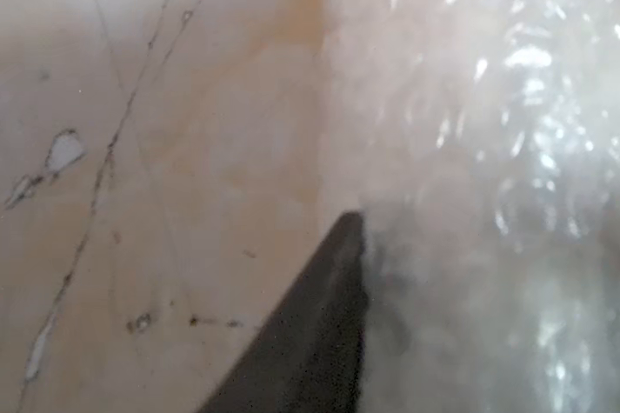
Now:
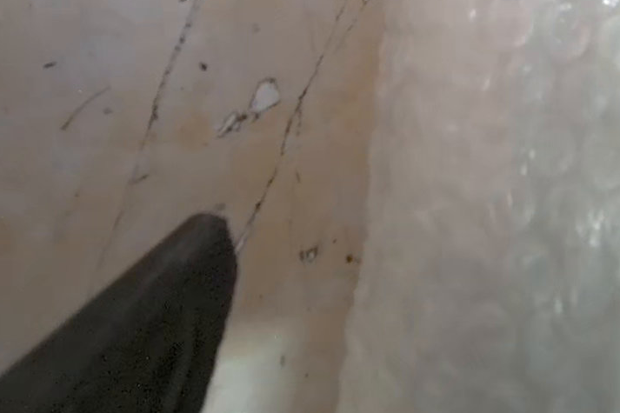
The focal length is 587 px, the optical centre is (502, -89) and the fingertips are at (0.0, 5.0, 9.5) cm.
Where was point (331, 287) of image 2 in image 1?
[173, 356]
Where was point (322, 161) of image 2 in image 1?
[146, 213]
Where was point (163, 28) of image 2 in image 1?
out of view
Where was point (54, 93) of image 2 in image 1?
out of view
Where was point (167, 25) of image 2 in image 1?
out of view
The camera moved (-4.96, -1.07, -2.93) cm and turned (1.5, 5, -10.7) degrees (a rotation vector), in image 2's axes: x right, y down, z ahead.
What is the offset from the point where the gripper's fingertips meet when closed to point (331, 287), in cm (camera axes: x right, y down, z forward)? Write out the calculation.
Match in image 1: (173, 356)
Lens distortion: small
Without the rotation = (173, 356) rotated by (-1.5, -5, 10.7) degrees = (8, 330)
Parallax in x = 8 - 331 = -323 px
Pixels from centre = 8 - 502 = -494 px
Depth = (focal length × move right - pixels from centre × move ahead) / parallax = (587 × (-4.96) - (-494) × (-2.93)) / (-323) = (-2911.52 - 1447.42) / (-323) = -4358.94 / (-323) = 13.5 cm
Right of the camera ≈ -4.0 cm
Down from the camera ≈ 8.1 cm
From the fingertips = (right, down, depth) - fingertips = (-4.0, 8.1, 13.5) - (0.0, 5.0, 9.5) = (-4.0, 3.1, 4.0) cm
Between the fingers? no
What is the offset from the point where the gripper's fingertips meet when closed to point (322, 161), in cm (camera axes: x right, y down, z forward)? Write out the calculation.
Match in image 1: (146, 213)
Lens distortion: small
Without the rotation = (146, 213) rotated by (-1.5, -5, 10.7) degrees = (10, 171)
Parallax in x = 10 - 322 = -312 px
Pixels from centre = 10 - 502 = -492 px
Depth = (focal length × move right - pixels from centre × move ahead) / parallax = (587 × (-4.96) - (-492) × (-2.93)) / (-312) = (-2911.52 - 1441.56) / (-312) = -4353.08 / (-312) = 14.0 cm
Right of the camera ≈ -4.3 cm
Down from the camera ≈ 5.6 cm
From the fingertips = (right, down, depth) - fingertips = (-4.3, 5.6, 14.0) - (0.0, 5.0, 9.5) = (-4.3, 0.6, 4.5) cm
Between the fingers? no
